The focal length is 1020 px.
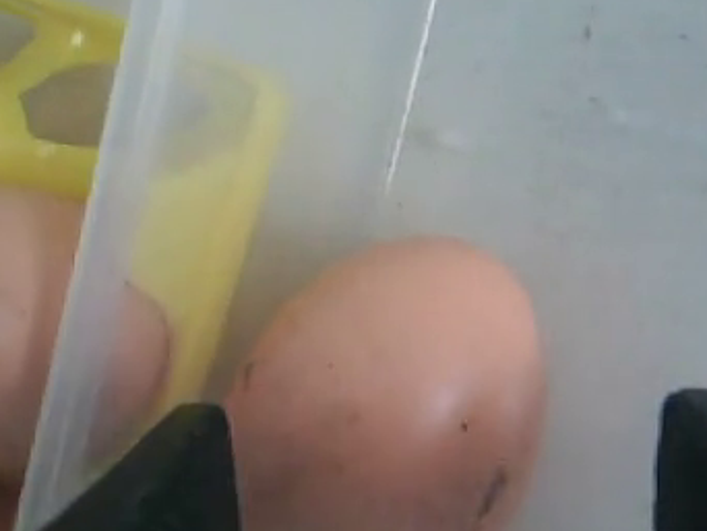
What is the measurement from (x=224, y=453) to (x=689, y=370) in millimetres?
76

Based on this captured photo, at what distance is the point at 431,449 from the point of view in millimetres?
125

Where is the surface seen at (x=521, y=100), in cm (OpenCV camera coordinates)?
(2.8, -2.7, 16.6)

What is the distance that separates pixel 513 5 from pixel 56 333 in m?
0.088

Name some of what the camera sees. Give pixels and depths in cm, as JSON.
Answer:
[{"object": "box wall", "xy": [147, 191], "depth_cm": 14.9}]

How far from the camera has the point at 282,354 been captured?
133 mm

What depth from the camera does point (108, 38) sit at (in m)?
0.175

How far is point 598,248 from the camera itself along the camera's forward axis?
15.9 cm

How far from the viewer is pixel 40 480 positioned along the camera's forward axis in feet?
0.472

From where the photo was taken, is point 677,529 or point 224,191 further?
point 224,191

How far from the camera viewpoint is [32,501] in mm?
145

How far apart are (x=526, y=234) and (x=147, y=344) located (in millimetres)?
62

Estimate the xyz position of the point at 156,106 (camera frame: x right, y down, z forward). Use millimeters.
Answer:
(-29, -24, 154)

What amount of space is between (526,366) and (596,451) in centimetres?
3.5

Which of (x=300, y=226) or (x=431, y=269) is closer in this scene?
(x=431, y=269)

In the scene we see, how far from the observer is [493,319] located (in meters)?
0.131

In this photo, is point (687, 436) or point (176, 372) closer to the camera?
point (687, 436)

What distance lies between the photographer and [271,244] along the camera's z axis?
0.190 metres
